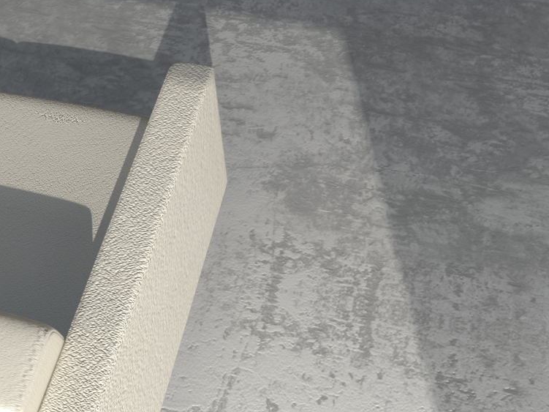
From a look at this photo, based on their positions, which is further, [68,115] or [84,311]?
[68,115]

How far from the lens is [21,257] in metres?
1.33

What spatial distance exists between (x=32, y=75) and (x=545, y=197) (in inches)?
63.0

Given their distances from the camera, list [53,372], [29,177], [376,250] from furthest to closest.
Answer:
[376,250]
[29,177]
[53,372]

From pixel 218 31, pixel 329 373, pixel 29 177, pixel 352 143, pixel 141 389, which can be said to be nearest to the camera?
pixel 141 389

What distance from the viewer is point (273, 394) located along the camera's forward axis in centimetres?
156

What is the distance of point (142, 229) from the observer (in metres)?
1.12

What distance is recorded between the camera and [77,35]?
2149mm

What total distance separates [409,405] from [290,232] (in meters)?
0.54

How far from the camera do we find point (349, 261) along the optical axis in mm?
1738

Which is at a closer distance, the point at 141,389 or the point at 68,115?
the point at 141,389

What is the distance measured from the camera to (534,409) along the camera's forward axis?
154cm

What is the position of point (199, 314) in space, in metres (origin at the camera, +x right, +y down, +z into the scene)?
(-0.19, 0.28, 1.67)

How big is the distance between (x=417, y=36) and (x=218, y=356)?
4.05ft

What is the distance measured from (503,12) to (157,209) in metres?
1.58

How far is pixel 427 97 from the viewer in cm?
202

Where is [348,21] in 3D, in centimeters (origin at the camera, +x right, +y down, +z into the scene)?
(25, -62, 218)

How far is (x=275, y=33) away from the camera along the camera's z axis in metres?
2.15

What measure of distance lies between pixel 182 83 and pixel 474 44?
4.02 feet

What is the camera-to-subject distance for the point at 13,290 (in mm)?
1291

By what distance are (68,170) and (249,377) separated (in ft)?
2.14

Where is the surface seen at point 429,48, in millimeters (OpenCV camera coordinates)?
(506, -513, 2117)

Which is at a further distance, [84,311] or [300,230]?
[300,230]
